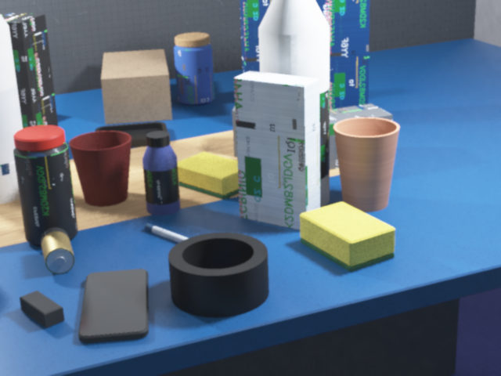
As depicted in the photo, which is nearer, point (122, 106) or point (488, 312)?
point (122, 106)

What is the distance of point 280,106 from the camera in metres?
1.058

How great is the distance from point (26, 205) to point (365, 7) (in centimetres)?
66.4

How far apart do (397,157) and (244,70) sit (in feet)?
1.000

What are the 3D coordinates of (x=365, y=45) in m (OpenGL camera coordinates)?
(0.188, 0.233, -1.458)

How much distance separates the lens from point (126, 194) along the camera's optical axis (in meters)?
1.216

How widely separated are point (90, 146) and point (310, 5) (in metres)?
0.367

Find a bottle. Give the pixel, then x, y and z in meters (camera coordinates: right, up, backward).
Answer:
(160, 175), at (-0.115, 0.017, -1.143)

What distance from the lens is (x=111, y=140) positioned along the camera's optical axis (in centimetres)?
123.3

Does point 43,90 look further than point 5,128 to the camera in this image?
Yes

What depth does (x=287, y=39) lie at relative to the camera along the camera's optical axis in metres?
1.077

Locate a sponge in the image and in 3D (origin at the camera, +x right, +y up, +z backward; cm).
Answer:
(210, 175), at (-5.5, 1.8, -121.0)

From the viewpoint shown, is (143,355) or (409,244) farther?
(409,244)

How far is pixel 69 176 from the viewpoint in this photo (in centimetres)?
107.1

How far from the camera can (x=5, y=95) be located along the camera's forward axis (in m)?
1.183

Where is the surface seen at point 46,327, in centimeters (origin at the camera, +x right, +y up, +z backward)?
(-20.6, -14.1, -90.1)

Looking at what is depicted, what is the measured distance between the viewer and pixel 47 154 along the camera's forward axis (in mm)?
1038

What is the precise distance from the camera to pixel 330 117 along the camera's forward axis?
4.269ft

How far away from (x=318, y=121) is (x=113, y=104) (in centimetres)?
56.3
